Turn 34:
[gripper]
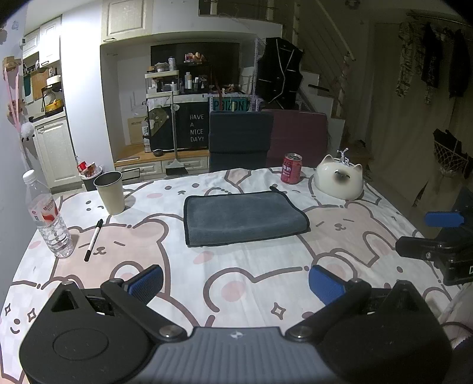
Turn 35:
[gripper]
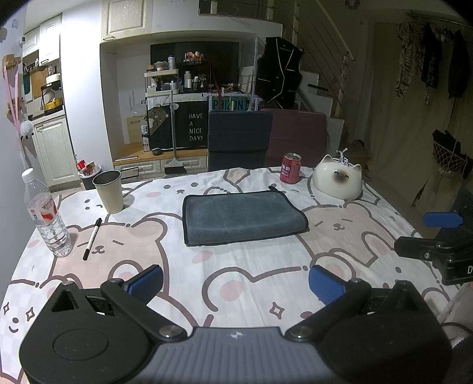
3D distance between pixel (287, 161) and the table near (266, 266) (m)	0.38
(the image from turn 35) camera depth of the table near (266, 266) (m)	0.44
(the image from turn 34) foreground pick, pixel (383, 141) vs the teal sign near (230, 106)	teal sign near (230, 106)
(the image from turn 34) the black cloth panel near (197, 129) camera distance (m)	2.06
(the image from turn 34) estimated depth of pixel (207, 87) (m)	1.90
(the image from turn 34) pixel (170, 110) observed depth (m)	1.89
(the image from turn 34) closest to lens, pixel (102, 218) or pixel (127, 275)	pixel (127, 275)
